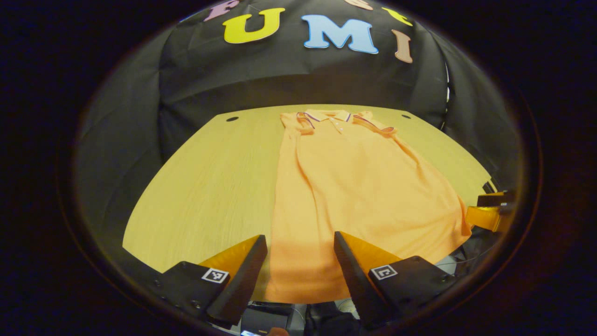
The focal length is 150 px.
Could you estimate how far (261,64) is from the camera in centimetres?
54.6

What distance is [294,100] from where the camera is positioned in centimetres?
69.3

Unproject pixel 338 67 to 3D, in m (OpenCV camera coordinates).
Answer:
(0.202, -0.600, 0.558)

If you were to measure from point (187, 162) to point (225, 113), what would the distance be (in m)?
0.50

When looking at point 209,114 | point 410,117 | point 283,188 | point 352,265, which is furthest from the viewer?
point 209,114

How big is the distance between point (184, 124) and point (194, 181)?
79.6 cm

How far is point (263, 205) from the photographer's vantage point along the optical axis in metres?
0.22

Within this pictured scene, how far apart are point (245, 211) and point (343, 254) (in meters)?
0.16

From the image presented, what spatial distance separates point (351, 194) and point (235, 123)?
0.53 metres

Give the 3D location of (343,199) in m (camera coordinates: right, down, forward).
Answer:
(0.071, 0.049, 0.225)

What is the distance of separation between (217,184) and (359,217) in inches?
10.25

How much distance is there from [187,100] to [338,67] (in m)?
0.89

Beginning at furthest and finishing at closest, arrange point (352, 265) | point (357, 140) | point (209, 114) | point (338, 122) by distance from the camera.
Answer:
1. point (209, 114)
2. point (338, 122)
3. point (357, 140)
4. point (352, 265)

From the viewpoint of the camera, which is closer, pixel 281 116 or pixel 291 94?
pixel 281 116

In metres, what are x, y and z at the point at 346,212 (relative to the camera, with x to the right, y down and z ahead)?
(0.070, 0.067, 0.207)

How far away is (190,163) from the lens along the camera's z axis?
321mm

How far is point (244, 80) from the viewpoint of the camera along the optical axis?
0.59 m

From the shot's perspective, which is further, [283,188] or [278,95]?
[278,95]

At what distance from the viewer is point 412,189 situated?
0.739 ft

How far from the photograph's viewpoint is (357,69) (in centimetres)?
55.6

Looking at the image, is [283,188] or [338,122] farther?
[338,122]

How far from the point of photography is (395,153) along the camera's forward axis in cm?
31.8

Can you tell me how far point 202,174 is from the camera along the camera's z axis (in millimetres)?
286
